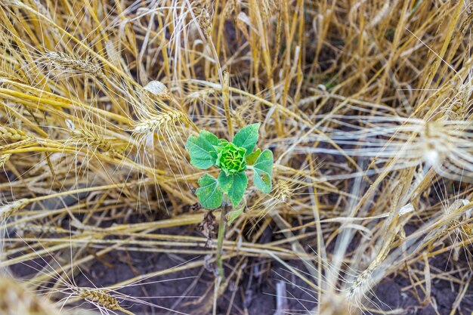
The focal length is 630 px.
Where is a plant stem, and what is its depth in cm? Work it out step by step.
Position in the image: (221, 240)
Opposite edges: (220, 280), (224, 202)
Span in the image = √((224 - 220)² + (280 - 202)²) = 78 px
True span ≈ 11.1 cm
Distance from the camera = focal length × true span / span in the image = 630 × 11.1 / 78 = 89.7 cm
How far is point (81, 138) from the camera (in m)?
0.84
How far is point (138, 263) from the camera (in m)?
1.17
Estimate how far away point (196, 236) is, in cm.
115.7
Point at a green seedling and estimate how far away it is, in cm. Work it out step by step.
Position in the image: (230, 174)
Opposite edges: (219, 278), (242, 128)
Span in the image = √((242 - 219)² + (278 - 128)²) = 152 px
True span ≈ 19.8 cm
Distance from the camera = focal length × true span / span in the image = 630 × 19.8 / 152 = 82.1 cm
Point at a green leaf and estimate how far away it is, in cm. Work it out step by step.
Position in the image: (264, 171)
Opposite edges: (263, 192), (265, 149)
Span in the image = √((265 - 263)² + (192 - 149)²) = 43 px
True span ≈ 5.5 cm
Distance from the camera = focal length × true span / span in the image = 630 × 5.5 / 43 = 80.6 cm
